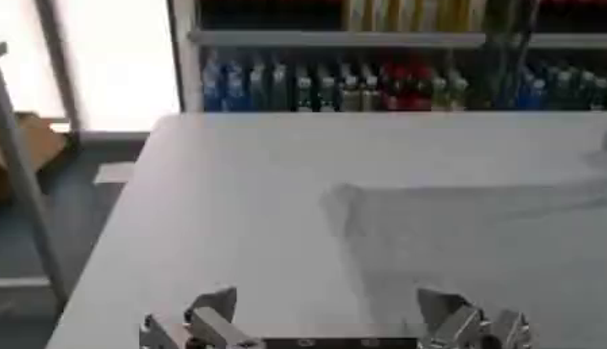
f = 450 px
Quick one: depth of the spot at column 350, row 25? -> 1340 millimetres
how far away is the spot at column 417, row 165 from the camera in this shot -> 528 millimetres
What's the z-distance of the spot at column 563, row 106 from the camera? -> 1502 millimetres
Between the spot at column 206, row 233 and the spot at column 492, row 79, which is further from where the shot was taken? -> the spot at column 492, row 79
